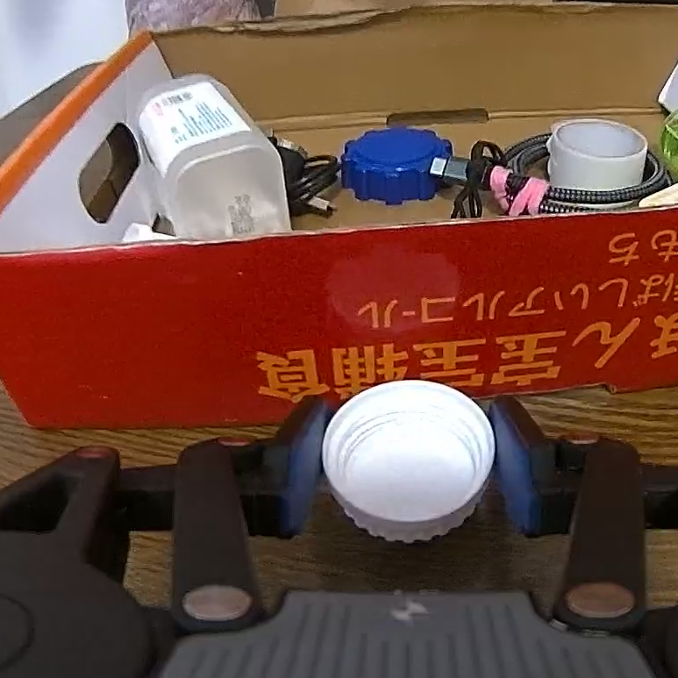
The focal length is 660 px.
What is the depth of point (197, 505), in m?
0.079
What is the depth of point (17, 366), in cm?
16.9
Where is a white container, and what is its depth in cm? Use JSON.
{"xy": [217, 169], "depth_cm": 21.0}
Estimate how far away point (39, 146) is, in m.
0.209
